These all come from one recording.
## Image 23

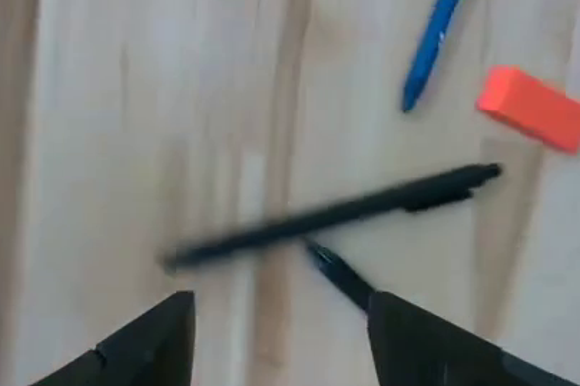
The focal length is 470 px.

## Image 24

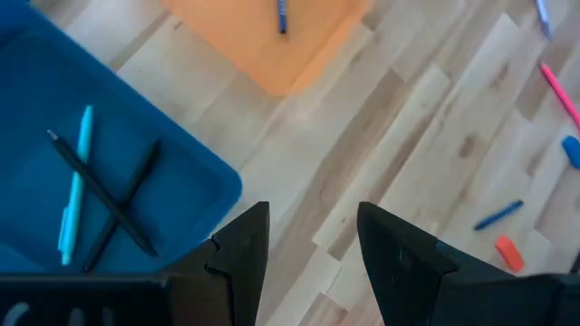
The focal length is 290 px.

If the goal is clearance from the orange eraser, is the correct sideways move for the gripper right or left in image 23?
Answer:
left
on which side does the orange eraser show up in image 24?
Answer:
right
